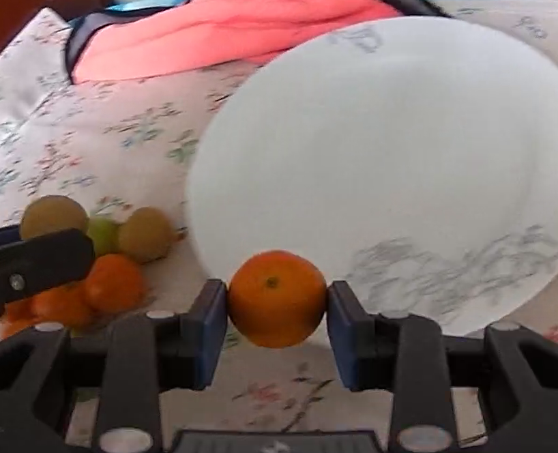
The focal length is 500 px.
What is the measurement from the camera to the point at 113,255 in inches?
9.38

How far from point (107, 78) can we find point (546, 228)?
1.103 ft

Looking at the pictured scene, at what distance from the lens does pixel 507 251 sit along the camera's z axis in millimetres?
191

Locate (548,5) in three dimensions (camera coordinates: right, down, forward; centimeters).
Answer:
(18.1, -14.2, 28.0)

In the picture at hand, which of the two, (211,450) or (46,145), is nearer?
(211,450)

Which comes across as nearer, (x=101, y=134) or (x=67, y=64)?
(x=101, y=134)

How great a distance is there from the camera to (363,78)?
280 millimetres

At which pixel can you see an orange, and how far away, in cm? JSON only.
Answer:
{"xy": [278, 306], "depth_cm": 13.0}

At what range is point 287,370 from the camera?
202 millimetres

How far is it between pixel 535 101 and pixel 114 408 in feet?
0.776

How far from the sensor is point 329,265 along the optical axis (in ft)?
0.724

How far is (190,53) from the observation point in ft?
1.144

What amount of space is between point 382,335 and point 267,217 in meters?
0.148

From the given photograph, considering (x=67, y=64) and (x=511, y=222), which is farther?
(x=67, y=64)

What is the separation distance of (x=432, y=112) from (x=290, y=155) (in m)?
0.078

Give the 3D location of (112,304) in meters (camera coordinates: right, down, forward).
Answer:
(-0.079, 0.038, 0.232)

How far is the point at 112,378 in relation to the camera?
0.074m

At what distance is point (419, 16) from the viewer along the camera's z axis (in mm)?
290
